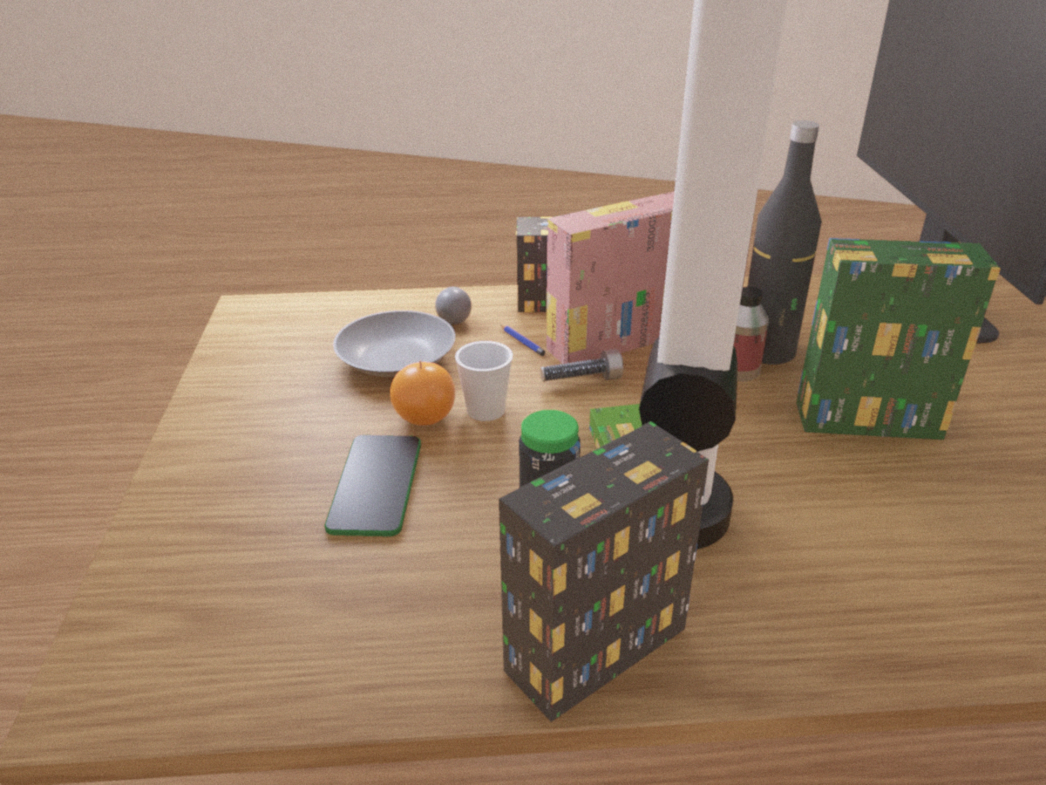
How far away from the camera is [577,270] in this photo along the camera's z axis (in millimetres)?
1050

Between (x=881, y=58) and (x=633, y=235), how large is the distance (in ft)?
1.815

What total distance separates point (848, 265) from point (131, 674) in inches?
30.45

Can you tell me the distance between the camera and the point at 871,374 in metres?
0.952

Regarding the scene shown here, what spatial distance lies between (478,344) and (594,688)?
454 millimetres

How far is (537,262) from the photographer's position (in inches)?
47.56

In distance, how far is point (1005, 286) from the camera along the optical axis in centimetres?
131.0

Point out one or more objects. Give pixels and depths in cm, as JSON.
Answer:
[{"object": "ball", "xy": [453, 305], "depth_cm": 118.9}, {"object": "phone", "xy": [374, 487], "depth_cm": 91.4}]

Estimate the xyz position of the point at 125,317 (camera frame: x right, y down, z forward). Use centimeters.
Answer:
(-119.0, -22.6, 259.2)

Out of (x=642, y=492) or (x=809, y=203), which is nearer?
(x=642, y=492)

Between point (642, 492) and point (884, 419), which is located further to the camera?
point (884, 419)

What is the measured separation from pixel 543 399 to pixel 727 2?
560mm

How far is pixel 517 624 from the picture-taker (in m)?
0.671

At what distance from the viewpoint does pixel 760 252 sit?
1.063 meters

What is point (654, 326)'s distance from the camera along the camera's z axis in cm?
115.9

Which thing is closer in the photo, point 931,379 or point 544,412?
point 544,412

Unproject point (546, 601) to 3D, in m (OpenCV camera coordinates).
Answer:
(0.017, 0.149, 0.616)

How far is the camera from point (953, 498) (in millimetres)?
905
